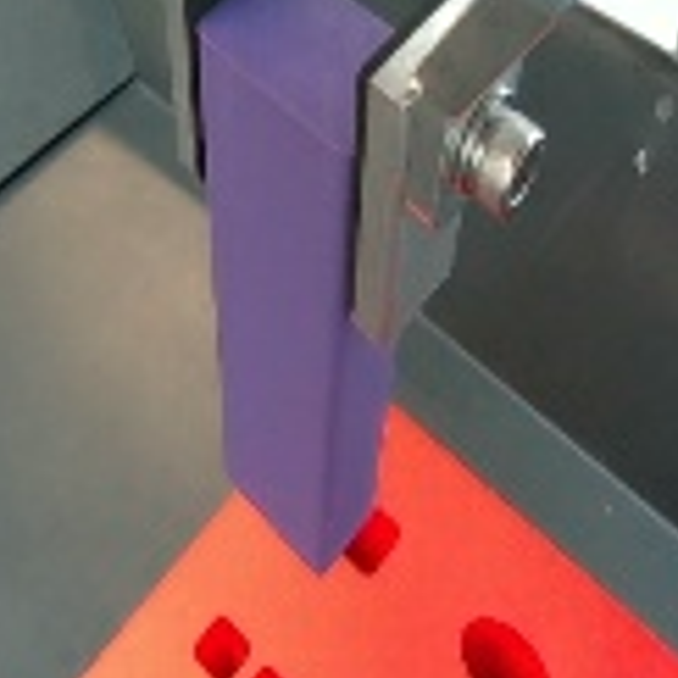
Between the block @ (x=297, y=286) and point (x=502, y=175), the one that lies farther from the camera is the block @ (x=297, y=286).
From the camera's viewpoint, the farther of point (x=202, y=263) and point (x=247, y=336) is point (x=202, y=263).
The camera depth at point (x=597, y=480) is forty-five centimetres.
Point (x=36, y=69) has a depth from the camera of fifty-five centimetres.
The 3D distance between point (x=647, y=541) and the block @ (x=297, y=286) comes to thirty-three centimetres.
